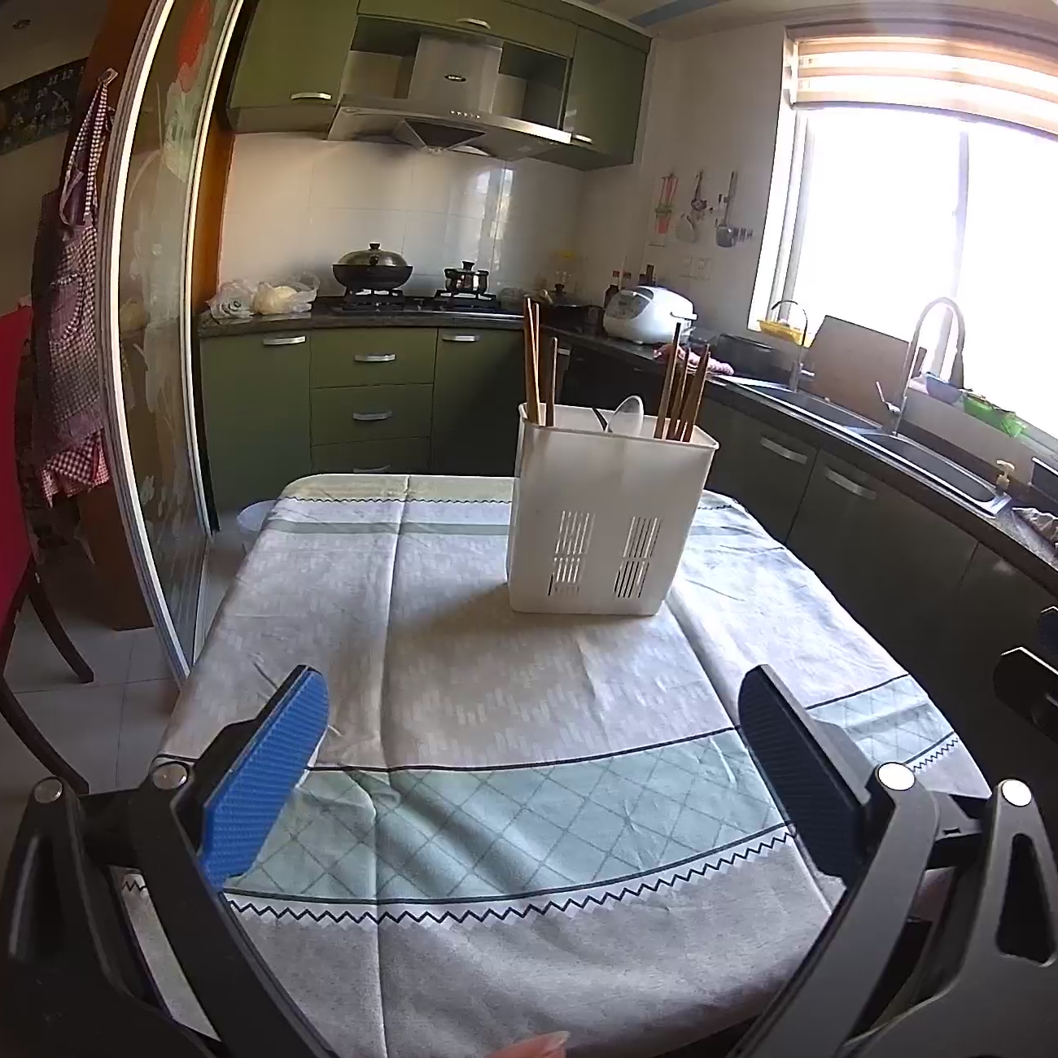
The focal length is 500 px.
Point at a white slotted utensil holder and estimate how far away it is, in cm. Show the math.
Position in the image: (610, 522)
Opposite edges: (511, 505), (691, 521)
Span in the image = √((691 − 511)² + (521 − 505)²) = 181 px
Actual span ≈ 13.8 cm
Depth = focal length × actual span ÷ span in the image = 500 × 13.8 ÷ 181 = 38.1 cm
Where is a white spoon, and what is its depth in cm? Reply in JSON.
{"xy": [628, 414], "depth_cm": 38.7}
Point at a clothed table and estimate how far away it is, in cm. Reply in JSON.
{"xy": [521, 701], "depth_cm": 32.2}
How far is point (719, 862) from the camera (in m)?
0.222
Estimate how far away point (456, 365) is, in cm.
181.5
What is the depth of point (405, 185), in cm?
179.6
